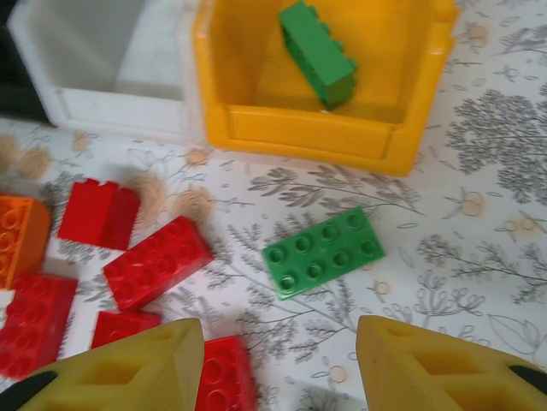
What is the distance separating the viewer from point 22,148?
274 millimetres

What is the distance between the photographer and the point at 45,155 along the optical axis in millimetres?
267

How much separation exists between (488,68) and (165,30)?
9.48 inches

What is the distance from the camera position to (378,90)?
22.1 centimetres

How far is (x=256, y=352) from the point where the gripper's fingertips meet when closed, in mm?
119

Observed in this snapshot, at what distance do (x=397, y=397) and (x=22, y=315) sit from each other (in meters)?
0.241

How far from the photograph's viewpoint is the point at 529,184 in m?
0.192

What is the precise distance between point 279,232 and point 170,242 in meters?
0.068

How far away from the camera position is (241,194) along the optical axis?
8.89 inches

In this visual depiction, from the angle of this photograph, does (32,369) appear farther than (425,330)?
Yes

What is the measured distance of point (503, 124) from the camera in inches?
7.98

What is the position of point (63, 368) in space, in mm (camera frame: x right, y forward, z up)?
(-42, 65, -32)

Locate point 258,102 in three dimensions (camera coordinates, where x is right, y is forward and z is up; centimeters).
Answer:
(-1.2, 23.5, 7.2)

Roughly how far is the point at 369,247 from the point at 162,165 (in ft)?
0.512

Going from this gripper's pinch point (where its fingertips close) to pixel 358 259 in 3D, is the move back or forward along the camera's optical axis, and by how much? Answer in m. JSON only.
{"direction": "forward", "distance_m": 0.089}

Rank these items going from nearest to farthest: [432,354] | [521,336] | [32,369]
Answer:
[432,354]
[521,336]
[32,369]

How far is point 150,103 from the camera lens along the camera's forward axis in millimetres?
204

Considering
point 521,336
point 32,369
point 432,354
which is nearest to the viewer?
point 432,354

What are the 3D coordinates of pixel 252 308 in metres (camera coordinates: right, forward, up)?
(-0.015, 0.206, -0.064)

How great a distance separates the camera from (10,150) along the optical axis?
0.276 metres

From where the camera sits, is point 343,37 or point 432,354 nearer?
point 432,354

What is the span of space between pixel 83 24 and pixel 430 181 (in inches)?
10.08

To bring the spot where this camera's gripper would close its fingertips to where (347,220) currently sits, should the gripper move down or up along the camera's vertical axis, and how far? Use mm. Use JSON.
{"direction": "up", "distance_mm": 27}

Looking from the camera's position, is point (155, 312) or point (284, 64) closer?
point (155, 312)

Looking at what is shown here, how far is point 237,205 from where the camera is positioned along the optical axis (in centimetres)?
22.5

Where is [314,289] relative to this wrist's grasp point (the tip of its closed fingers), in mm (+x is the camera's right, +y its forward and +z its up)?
(22, 108, -15)

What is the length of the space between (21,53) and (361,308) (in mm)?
258
